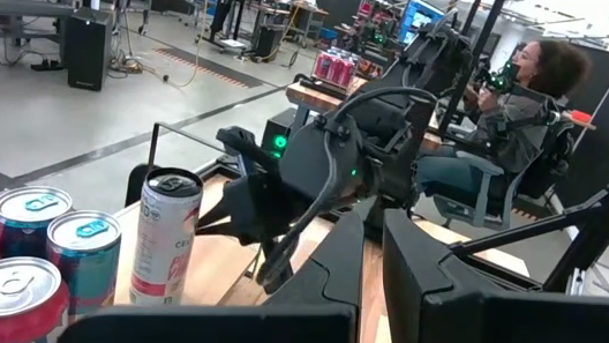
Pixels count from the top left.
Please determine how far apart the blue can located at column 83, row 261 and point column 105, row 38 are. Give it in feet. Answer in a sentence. The direct distance between the blue can located at column 83, row 261 and point column 105, row 38 works out to 12 feet.
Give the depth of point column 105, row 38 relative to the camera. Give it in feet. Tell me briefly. The depth of point column 105, row 38 is 11 feet.
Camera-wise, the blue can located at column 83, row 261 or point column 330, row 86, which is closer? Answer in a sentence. Of the two, the blue can located at column 83, row 261 and point column 330, row 86, the one nearest the camera is the blue can located at column 83, row 261.
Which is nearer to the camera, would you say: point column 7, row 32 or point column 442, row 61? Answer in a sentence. Of point column 7, row 32 and point column 442, row 61, the shallower in depth is point column 442, row 61.
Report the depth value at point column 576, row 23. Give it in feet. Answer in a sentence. Looking through the camera, point column 576, row 23 is about 14 feet away.
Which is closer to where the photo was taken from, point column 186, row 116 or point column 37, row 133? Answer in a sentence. Between point column 186, row 116 and point column 37, row 133, the one that comes first in depth is point column 37, row 133.
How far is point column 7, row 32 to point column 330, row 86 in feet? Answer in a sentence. Measured point to point, point column 7, row 32 and point column 330, row 86 are 10 feet apart.
